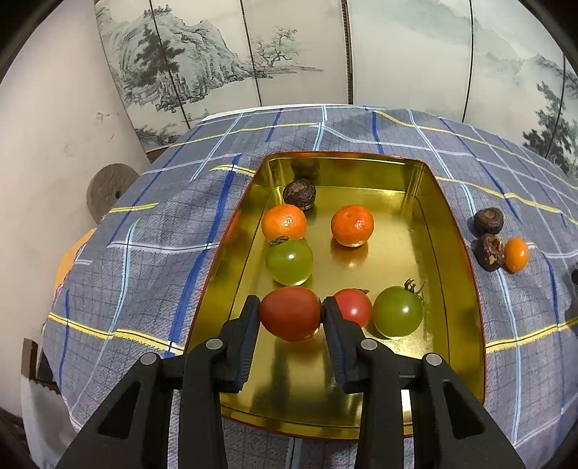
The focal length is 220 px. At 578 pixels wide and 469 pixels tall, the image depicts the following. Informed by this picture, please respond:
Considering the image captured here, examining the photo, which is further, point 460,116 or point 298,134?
point 460,116

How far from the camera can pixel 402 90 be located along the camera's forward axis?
0.609 metres

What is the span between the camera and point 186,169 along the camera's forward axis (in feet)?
1.104

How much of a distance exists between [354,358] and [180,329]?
0.460 feet

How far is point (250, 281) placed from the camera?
18.5cm

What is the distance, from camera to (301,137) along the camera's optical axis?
0.945ft

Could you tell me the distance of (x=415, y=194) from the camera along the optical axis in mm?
220

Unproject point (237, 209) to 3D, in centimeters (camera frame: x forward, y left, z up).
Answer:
(17.1, 4.1, 2.8)

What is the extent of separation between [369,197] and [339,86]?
728 millimetres

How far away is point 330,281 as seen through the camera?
7.05 inches

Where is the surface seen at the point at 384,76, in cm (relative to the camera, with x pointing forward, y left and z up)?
(58.7, -34.7, 61.7)

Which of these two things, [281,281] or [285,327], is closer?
[285,327]

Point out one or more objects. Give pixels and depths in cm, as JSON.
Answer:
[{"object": "gold tin", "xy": [456, 253], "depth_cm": 13.3}, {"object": "green tomato", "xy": [397, 315], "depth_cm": 12.3}, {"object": "smaller red tomato", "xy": [354, 307], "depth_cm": 13.3}]

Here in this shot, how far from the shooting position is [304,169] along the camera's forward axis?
232mm

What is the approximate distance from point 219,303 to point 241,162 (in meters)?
0.178

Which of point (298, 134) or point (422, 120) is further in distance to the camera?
point (422, 120)

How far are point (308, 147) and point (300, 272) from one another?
0.207 metres

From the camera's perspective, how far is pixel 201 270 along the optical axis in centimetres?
18.9
